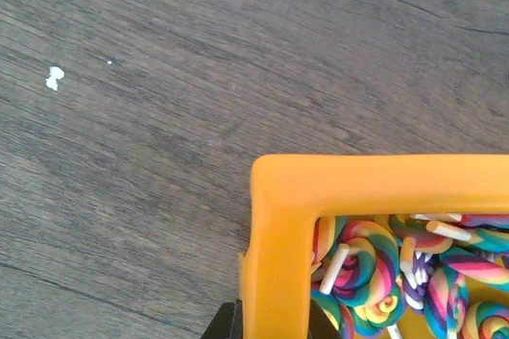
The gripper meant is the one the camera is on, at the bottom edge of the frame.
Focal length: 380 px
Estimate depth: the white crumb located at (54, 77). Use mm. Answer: Approx. 131 mm.
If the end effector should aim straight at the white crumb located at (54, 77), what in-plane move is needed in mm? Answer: Left by 76 mm; up by 51 mm.
